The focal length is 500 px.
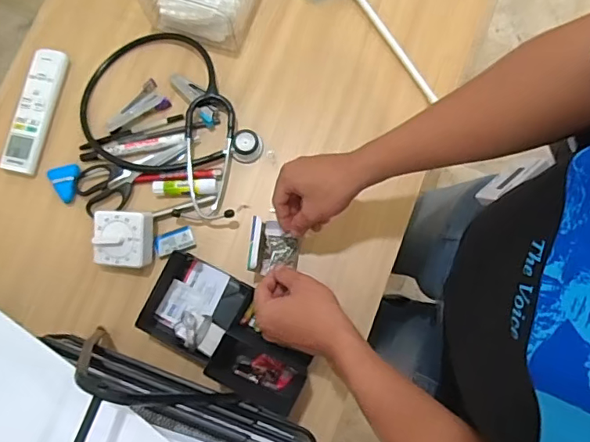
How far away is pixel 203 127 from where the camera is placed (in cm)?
68.4

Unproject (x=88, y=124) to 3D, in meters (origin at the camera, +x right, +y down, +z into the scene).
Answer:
(-0.284, -0.133, 0.686)

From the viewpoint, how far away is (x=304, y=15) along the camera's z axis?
0.700 m

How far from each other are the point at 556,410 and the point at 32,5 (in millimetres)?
1842

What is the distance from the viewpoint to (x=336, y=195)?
52.7 cm

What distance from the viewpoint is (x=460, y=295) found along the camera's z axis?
1.416ft

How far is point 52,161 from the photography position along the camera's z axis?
67.2cm

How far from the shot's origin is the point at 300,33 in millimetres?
698

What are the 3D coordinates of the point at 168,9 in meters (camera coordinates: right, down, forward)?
(-0.168, -0.281, 0.662)

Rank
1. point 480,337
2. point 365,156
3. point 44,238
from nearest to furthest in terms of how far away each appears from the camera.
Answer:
1. point 480,337
2. point 365,156
3. point 44,238

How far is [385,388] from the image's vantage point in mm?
432

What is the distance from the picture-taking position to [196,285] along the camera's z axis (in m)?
0.649

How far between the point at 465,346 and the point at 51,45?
65.5 centimetres

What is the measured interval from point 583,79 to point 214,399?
0.419 meters

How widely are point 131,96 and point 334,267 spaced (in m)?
0.367

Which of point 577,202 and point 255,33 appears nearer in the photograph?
point 577,202

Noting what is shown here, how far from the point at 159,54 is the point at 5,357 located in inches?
17.40

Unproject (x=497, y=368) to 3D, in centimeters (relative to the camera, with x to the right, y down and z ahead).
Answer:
(16.0, 11.6, 40.1)

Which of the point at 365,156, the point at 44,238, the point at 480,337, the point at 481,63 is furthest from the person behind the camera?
the point at 481,63

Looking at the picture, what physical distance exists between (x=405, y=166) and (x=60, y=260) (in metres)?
0.467

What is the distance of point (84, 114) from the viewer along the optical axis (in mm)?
689

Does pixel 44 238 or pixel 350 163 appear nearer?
pixel 350 163

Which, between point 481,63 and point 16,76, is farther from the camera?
point 481,63
